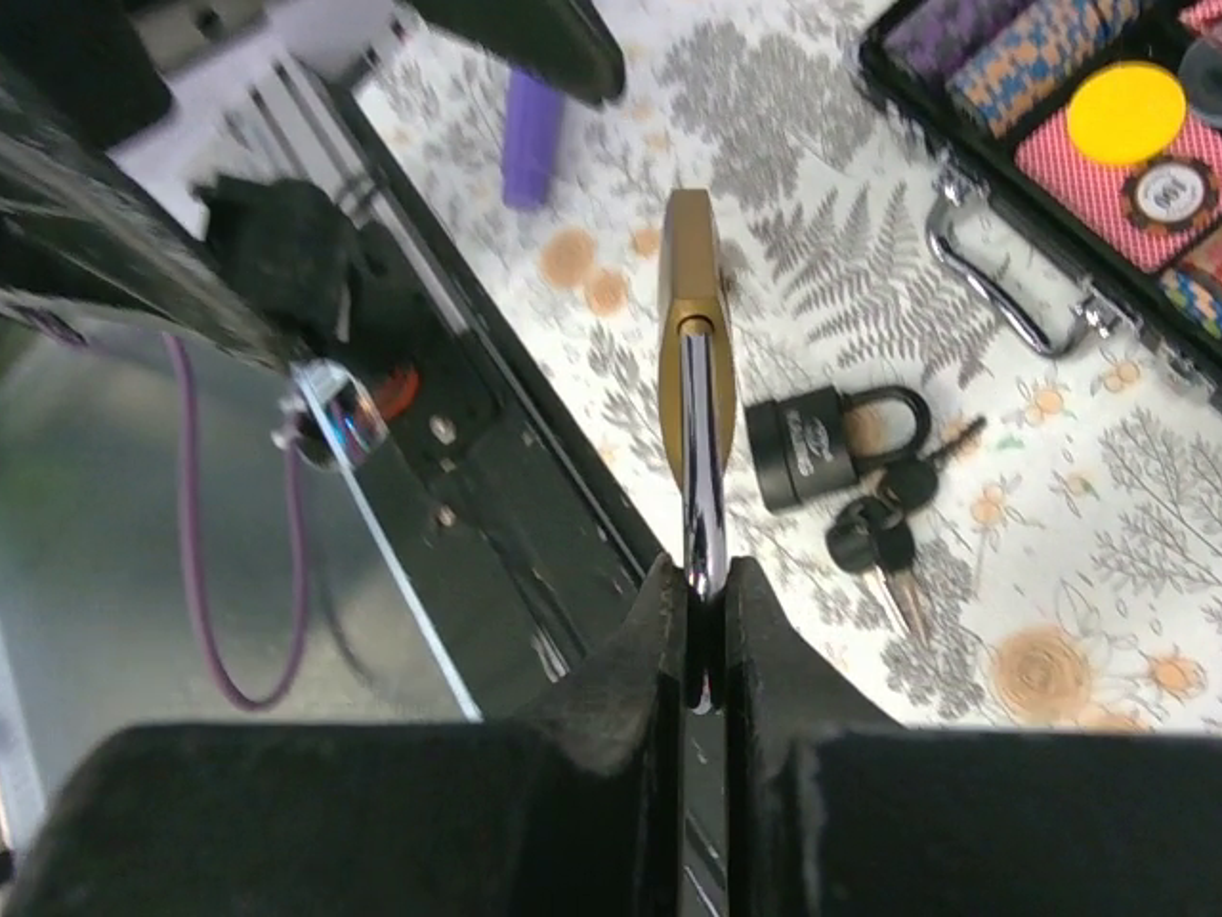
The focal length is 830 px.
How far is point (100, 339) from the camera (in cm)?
68.1
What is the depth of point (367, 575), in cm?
51.9
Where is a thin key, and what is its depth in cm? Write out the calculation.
Location: (892, 535)
Edge pixels: (890, 526), (908, 635)
Size in the image = √((908 − 890)² + (635 − 526)²) = 110 px
Real size ≈ 5.3 cm
Depth = focal length × real size / size in the image = 830 × 5.3 / 110 = 40.0 cm
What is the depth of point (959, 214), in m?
0.427
